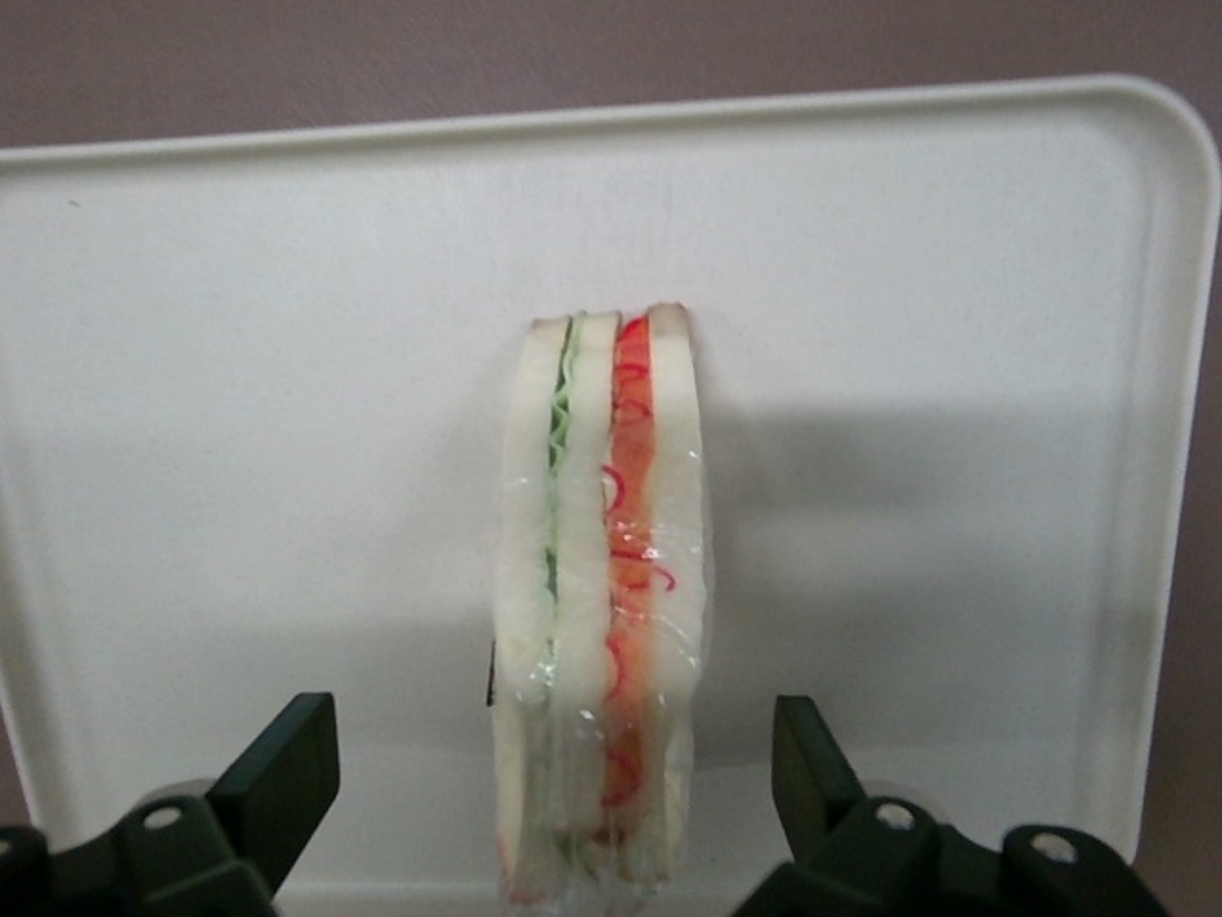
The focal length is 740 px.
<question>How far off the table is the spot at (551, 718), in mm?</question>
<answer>87 millimeters</answer>
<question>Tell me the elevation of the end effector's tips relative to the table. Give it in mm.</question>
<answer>81 millimeters</answer>
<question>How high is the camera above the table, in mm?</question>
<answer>228 millimeters</answer>
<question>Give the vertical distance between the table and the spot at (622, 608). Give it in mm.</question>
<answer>79 millimeters</answer>
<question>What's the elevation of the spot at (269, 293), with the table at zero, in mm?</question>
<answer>0 millimeters</answer>
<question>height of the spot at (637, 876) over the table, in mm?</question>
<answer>89 millimeters</answer>
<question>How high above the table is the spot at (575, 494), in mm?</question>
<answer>65 millimeters</answer>
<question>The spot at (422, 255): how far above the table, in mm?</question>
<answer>0 millimeters</answer>
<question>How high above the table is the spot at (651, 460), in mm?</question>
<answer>61 millimeters</answer>
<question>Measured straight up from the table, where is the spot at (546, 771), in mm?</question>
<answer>87 millimeters</answer>
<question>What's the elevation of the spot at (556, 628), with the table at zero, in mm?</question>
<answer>81 millimeters</answer>
